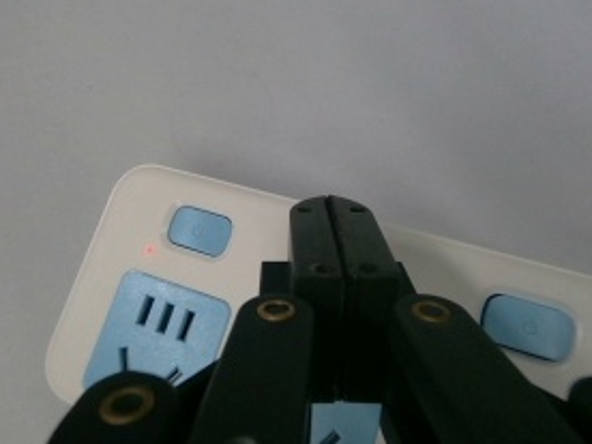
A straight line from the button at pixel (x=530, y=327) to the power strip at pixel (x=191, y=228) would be 8.7 cm long.
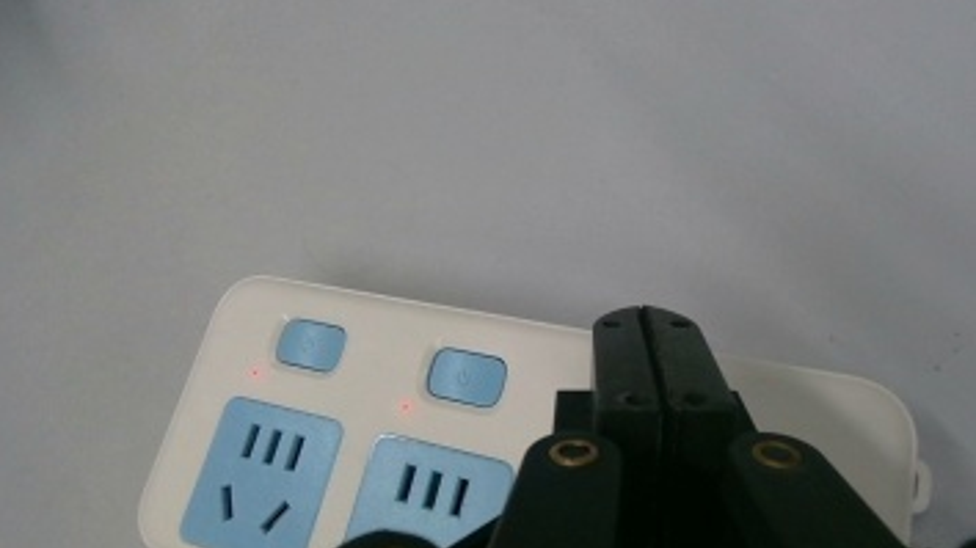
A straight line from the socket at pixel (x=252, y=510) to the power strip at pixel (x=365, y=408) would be 3.4 cm long.
